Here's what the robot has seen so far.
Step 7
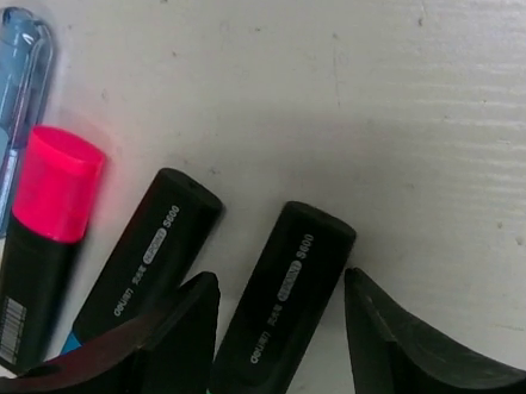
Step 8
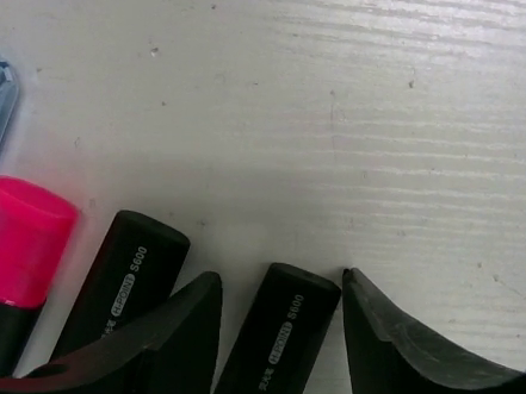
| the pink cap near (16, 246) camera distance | 5.6 in |
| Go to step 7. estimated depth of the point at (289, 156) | 5.8 in |
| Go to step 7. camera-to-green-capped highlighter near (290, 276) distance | 5.6 in |
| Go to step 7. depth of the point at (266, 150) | 5.9 in |
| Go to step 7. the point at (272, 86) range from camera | 5.7 in |
